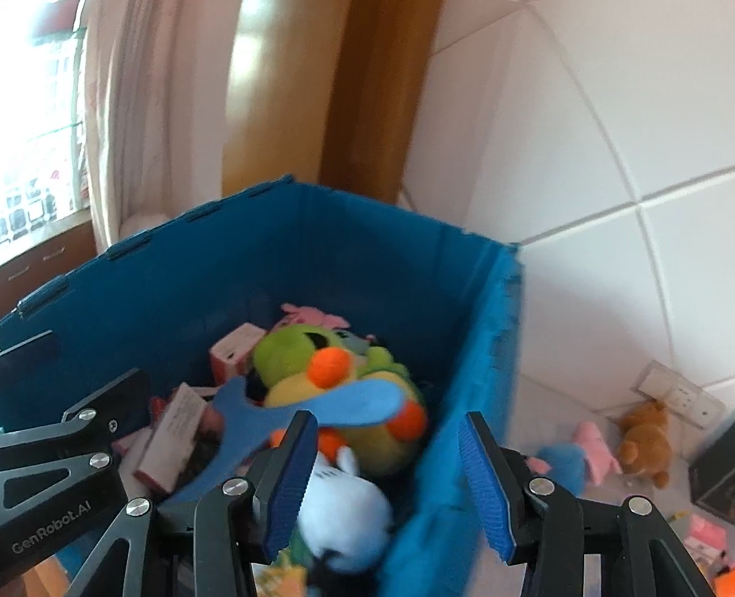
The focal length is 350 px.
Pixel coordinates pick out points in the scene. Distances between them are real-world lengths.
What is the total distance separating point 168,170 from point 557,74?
1.280m

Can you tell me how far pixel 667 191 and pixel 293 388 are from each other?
64.8 centimetres

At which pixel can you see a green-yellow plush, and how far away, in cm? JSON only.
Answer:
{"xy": [334, 378], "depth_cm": 31.4}

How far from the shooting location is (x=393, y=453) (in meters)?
0.322

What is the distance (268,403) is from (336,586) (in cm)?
20.2

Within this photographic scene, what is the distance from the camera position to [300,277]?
64.3cm

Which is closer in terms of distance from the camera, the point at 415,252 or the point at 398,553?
the point at 398,553

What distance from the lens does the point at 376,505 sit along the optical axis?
0.192 meters

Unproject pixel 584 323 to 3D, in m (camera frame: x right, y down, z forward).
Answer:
(0.424, 0.042, 0.581)

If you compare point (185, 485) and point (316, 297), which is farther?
point (316, 297)

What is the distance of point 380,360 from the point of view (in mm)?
427

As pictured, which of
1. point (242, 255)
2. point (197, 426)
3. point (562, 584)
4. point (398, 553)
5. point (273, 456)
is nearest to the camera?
point (562, 584)

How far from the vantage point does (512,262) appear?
1.310 ft

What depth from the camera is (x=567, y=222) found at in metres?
0.536

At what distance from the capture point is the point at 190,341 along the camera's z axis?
433mm

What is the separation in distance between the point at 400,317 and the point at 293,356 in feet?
0.883

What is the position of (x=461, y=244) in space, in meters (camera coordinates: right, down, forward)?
(0.142, -0.084, 0.507)

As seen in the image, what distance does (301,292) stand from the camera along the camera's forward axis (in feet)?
2.158
